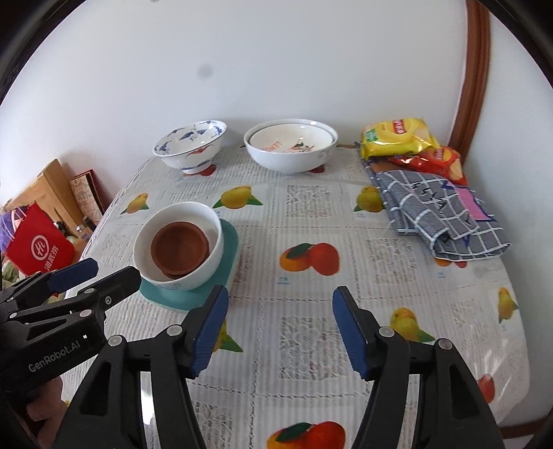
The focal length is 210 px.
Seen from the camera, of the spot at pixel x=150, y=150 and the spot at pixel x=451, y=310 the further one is the spot at pixel x=150, y=150.
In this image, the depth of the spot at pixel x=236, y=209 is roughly 36 cm.
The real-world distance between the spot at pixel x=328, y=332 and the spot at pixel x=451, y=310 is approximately 19 cm.
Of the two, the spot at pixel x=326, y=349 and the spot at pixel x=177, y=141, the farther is the spot at pixel x=177, y=141.
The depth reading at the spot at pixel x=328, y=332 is 23 cm.
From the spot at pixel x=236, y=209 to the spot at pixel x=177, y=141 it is 30 cm.
